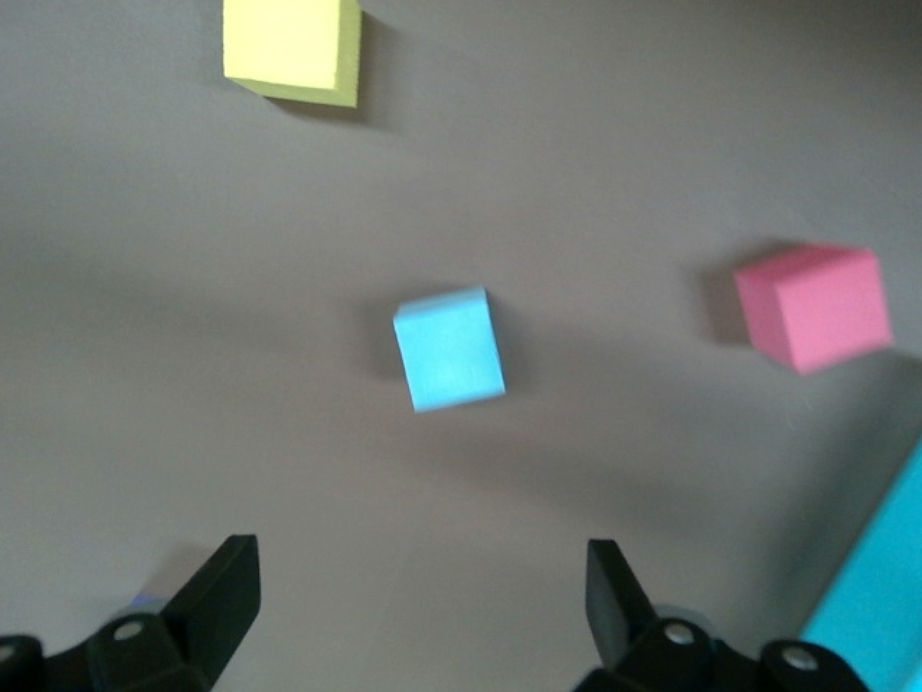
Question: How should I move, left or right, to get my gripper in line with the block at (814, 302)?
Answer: Pretty sure it's right.

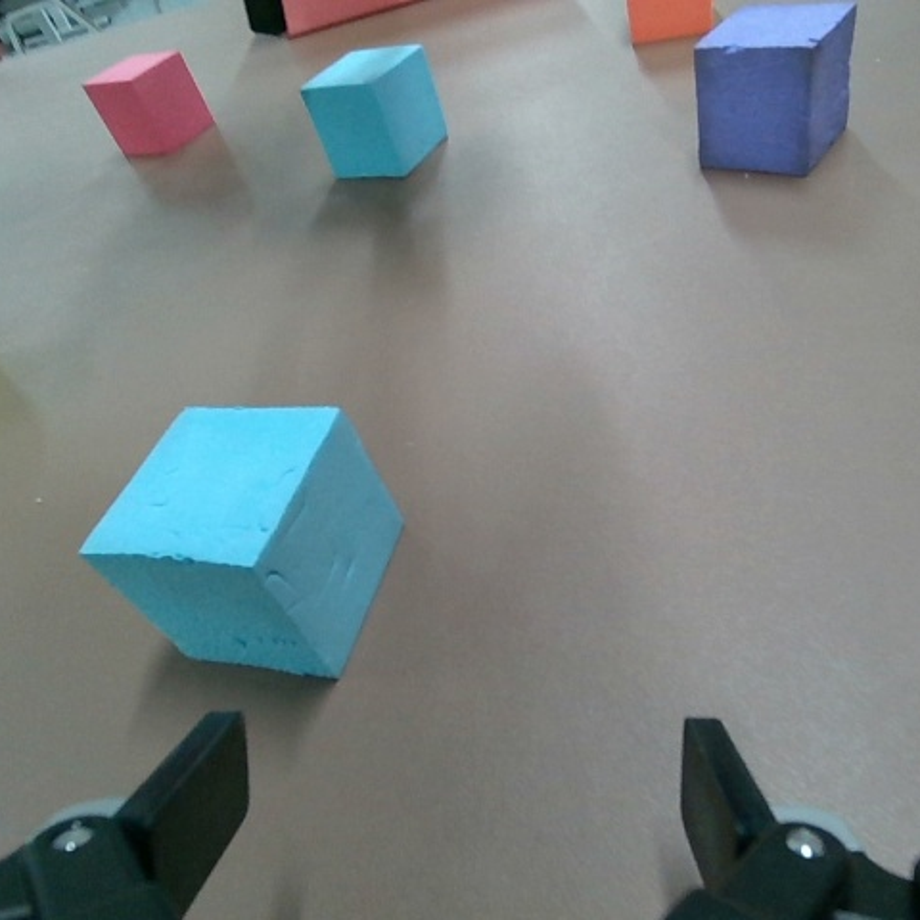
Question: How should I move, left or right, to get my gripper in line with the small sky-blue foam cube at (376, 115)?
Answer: Pretty sure it's left.

